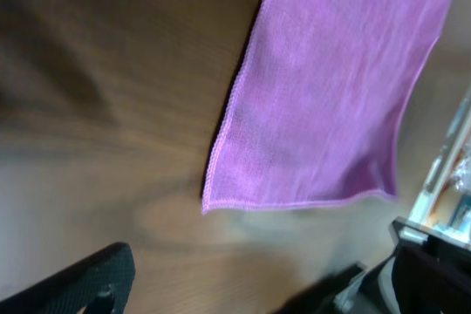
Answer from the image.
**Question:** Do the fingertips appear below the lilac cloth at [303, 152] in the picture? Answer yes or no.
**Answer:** yes

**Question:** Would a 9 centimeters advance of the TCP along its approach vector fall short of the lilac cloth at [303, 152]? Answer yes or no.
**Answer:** yes

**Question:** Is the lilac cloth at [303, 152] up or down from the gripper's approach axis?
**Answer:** down

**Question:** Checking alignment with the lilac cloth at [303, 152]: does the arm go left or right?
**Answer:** right

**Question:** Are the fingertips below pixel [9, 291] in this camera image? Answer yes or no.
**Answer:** no

